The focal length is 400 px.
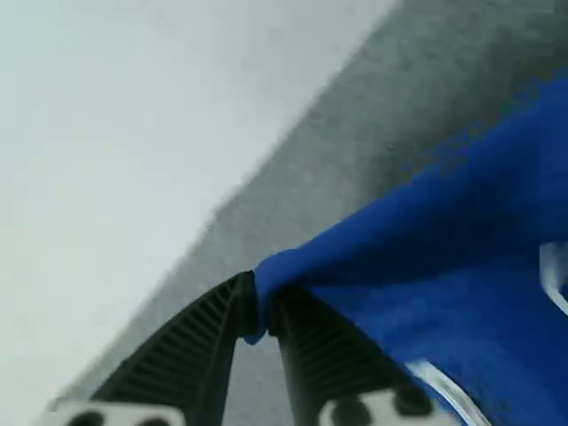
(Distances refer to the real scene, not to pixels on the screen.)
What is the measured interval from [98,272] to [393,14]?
351 mm

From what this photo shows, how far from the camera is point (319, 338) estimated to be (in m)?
0.100

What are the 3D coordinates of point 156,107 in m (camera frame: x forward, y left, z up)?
(0.326, 0.102, 0.086)

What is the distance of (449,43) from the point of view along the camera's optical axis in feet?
0.861

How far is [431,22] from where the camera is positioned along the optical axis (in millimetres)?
274

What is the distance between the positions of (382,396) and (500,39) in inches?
9.59

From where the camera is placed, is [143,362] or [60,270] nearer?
[143,362]

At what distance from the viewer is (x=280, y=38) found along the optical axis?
0.298m

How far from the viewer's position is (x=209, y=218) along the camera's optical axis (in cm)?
37.1

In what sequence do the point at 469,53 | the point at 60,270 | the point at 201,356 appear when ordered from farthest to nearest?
1. the point at 60,270
2. the point at 469,53
3. the point at 201,356

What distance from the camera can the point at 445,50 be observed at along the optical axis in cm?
26.4

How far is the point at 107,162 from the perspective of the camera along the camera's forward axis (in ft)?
1.151

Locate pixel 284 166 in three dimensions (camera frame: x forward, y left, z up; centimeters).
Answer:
(32.9, -0.2, 3.9)

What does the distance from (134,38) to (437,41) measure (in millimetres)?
219

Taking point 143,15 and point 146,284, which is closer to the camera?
point 143,15

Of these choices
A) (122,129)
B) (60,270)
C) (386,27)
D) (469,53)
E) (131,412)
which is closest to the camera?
(131,412)

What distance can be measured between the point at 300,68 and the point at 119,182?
18.6 cm

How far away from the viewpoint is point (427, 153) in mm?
257

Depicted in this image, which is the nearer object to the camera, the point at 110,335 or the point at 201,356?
the point at 201,356

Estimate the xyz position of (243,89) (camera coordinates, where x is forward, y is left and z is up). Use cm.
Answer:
(31.4, 3.1, 9.8)

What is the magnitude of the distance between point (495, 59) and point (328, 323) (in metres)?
0.216

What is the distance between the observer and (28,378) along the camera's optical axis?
1.581ft

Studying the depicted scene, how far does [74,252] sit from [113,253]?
0.040 meters
